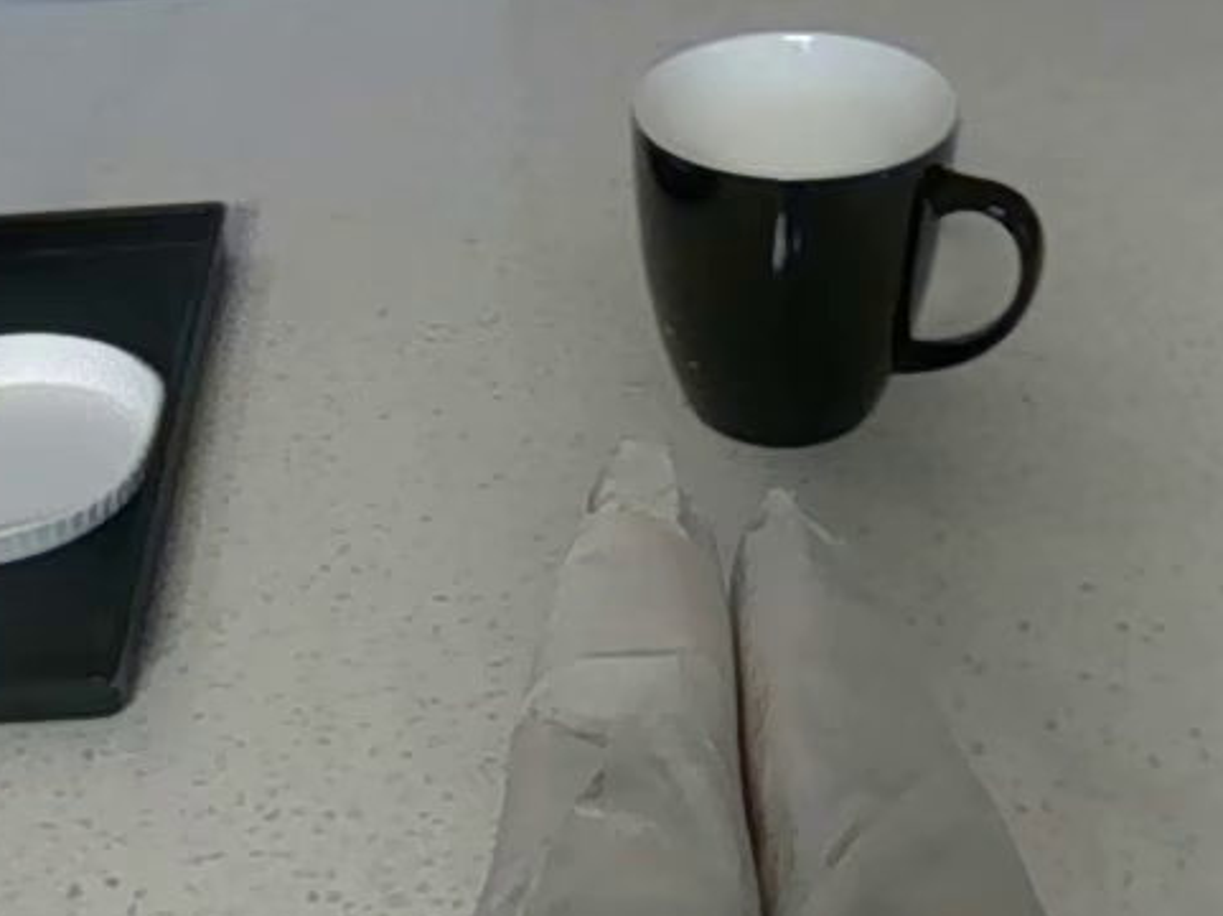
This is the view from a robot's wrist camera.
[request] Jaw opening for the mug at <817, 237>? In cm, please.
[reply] about 9.1 cm
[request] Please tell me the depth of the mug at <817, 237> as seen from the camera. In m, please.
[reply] about 0.426 m
